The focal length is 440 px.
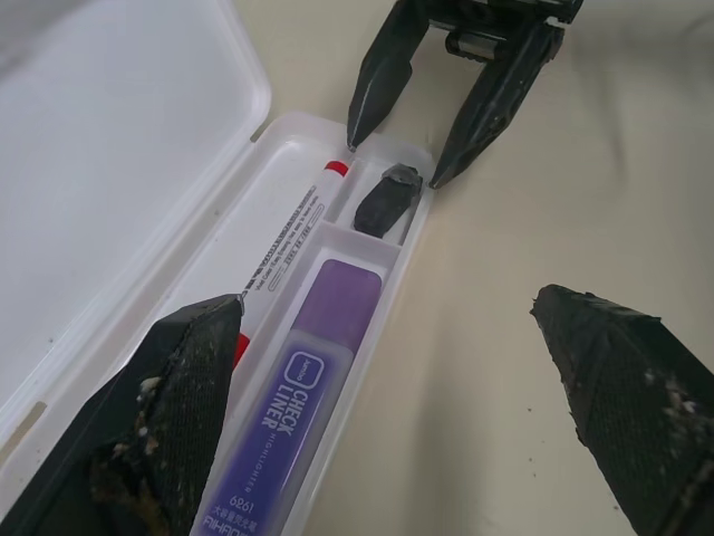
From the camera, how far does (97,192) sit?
0.15 meters

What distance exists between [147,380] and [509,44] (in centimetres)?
18.9

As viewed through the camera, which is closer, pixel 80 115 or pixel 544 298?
pixel 544 298

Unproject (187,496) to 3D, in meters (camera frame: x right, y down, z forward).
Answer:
(-0.027, 0.037, 0.070)

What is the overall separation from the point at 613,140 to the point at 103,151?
0.25 metres

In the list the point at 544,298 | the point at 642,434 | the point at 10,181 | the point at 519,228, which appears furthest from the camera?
the point at 519,228

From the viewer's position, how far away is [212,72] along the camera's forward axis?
19.2cm

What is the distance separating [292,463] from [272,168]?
0.14m

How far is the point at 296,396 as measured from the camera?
0.14m

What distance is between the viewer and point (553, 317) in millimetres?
95

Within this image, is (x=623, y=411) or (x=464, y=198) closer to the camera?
(x=623, y=411)

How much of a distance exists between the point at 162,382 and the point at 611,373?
0.07 metres

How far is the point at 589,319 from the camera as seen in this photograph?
0.08m

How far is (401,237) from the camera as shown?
196 mm

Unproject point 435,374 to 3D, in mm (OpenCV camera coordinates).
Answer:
(30, 39, 165)

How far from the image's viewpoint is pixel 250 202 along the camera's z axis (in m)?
0.20

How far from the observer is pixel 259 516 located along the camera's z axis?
12.9 centimetres

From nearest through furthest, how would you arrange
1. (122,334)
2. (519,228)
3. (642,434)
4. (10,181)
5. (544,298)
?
(642,434), (544,298), (10,181), (122,334), (519,228)

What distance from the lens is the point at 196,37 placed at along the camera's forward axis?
0.18m

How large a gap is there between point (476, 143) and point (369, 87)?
5.4 cm

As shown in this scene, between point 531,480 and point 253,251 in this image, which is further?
point 253,251

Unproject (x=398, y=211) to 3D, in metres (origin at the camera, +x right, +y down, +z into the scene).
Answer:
(0.019, -0.027, 0.201)

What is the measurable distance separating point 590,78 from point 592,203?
0.360 ft
